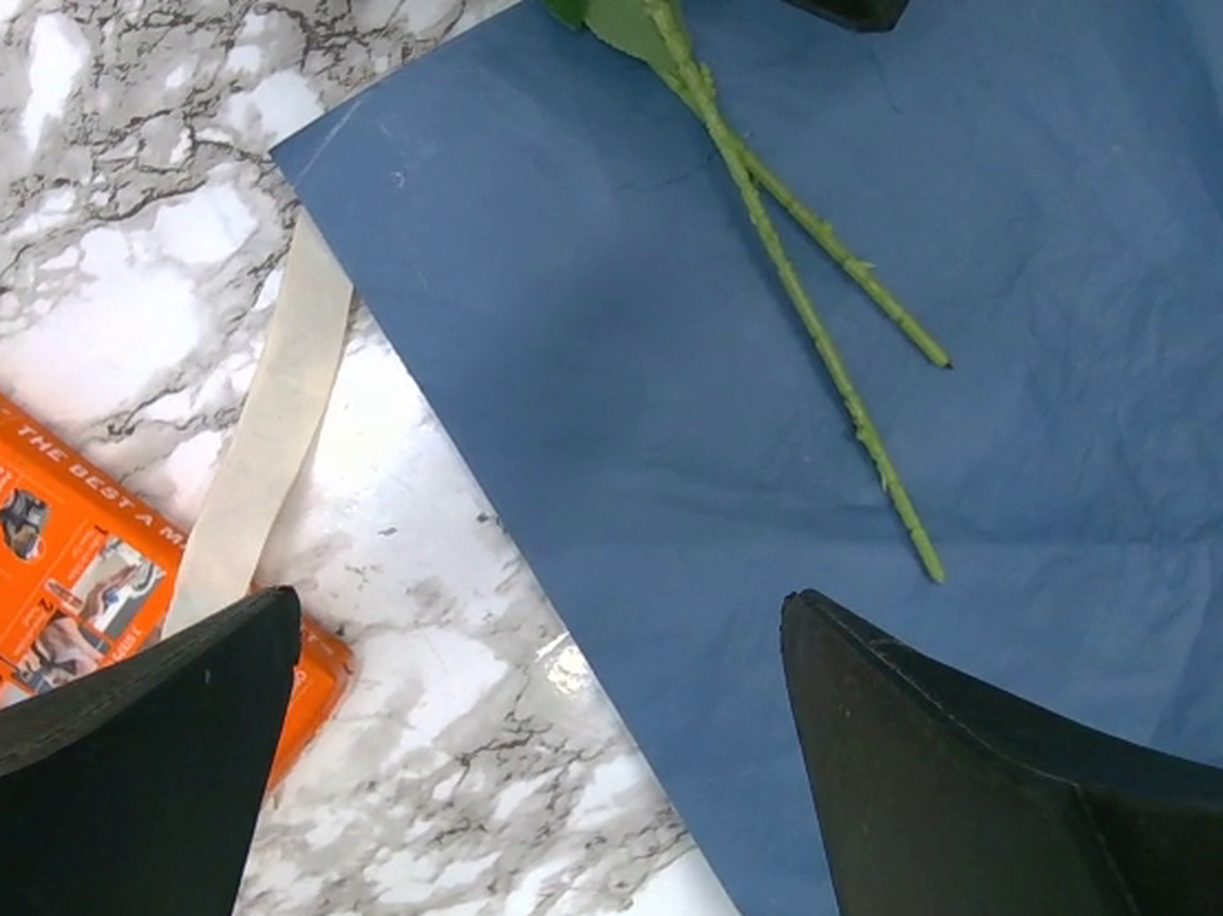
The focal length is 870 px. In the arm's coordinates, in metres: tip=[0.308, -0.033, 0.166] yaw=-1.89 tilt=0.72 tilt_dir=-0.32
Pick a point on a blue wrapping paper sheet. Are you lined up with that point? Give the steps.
Blue wrapping paper sheet: pixel (1045, 157)
Going straight down, the gripper lands at: (556, 488)
Offset right in the picture ≈ 0.159 m
Offset up in the picture ≈ 0.107 m
Picture right, in the arm's axes = (cos(yaw), sin(yaw)) = (cos(-1.89), sin(-1.89)) = (-0.314, -0.949)
Picture up, in the arm's axes = (-sin(yaw), cos(yaw)) = (0.949, -0.314)
Move = offset right × picture right + offset up × picture up = 0.159 × (-0.314, -0.949) + 0.107 × (0.949, -0.314) = (0.052, -0.184) m
Target = tip + move = (0.308, -0.033) + (0.052, -0.184) = (0.360, -0.217) m
Length of the move = √(0.052² + (-0.184)²) = 0.191 m
Lined up (within 0.02 m)? 0.191 ≥ 0.02, so no
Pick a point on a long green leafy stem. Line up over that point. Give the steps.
Long green leafy stem: pixel (623, 3)
Going straight down, the gripper lands at: (556, 488)
Offset right in the picture ≈ 0.022 m
Offset up in the picture ≈ 0.148 m
Picture right, in the arm's axes = (cos(yaw), sin(yaw)) = (cos(-1.89), sin(-1.89)) = (-0.314, -0.949)
Picture up, in the arm's axes = (-sin(yaw), cos(yaw)) = (0.949, -0.314)
Move = offset right × picture right + offset up × picture up = 0.022 × (-0.314, -0.949) + 0.148 × (0.949, -0.314) = (0.134, -0.067) m
Target = tip + move = (0.308, -0.033) + (0.134, -0.067) = (0.442, -0.100) m
Length of the move = √(0.134² + (-0.067)²) = 0.150 m
Lined up before moving (within 0.02 m)? 0.150 ≥ 0.02, so no
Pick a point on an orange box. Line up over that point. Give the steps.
Orange box: pixel (16, 572)
Going straight down, the gripper lands at: (556, 488)
Offset right in the picture ≈ -0.174 m
Offset up in the picture ≈ -0.023 m
Picture right, in the arm's axes = (cos(yaw), sin(yaw)) = (cos(-1.89), sin(-1.89)) = (-0.314, -0.949)
Picture up, in the arm's axes = (-sin(yaw), cos(yaw)) = (0.949, -0.314)
Move = offset right × picture right + offset up × picture up = -0.174 × (-0.314, -0.949) + (-0.023) × (0.949, -0.314) = (0.033, 0.172) m
Target = tip + move = (0.308, -0.033) + (0.033, 0.172) = (0.341, 0.139) m
Length of the move = √(0.033² + 0.172²) = 0.175 m
Lined up before moving (within 0.02 m)? 0.175 ≥ 0.02, so no
